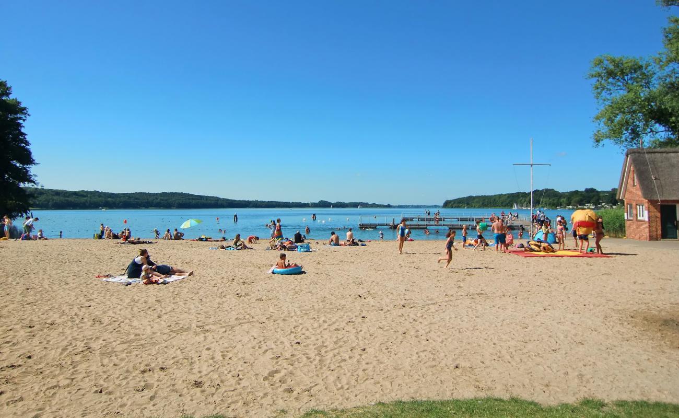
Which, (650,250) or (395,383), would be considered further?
(650,250)

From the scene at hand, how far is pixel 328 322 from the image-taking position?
7777mm

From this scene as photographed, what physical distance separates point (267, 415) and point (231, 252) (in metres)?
16.3

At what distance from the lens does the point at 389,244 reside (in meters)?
25.2

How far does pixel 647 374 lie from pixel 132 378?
682 centimetres

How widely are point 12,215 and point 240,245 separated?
72.4 feet

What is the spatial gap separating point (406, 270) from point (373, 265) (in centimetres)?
170

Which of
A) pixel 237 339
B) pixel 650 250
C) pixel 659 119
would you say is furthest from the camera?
pixel 659 119

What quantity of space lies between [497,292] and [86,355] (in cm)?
880

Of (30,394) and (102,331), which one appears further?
(102,331)

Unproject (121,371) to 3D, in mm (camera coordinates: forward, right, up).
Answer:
(5539, -2932, -2188)

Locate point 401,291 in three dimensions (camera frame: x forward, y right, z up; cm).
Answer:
(1051, 158, -211)

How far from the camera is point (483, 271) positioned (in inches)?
538

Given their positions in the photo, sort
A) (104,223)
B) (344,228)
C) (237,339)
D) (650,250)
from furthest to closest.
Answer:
(104,223)
(344,228)
(650,250)
(237,339)

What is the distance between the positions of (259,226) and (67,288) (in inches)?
2391

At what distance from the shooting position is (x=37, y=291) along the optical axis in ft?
33.4

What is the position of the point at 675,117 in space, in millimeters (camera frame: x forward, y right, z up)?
(16953, 13810, 3751)

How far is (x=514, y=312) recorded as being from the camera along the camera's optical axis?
8.47 metres

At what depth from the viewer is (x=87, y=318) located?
784cm

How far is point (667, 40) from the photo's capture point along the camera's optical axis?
1719 centimetres

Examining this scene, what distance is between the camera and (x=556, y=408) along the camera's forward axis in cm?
454

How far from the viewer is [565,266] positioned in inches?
573
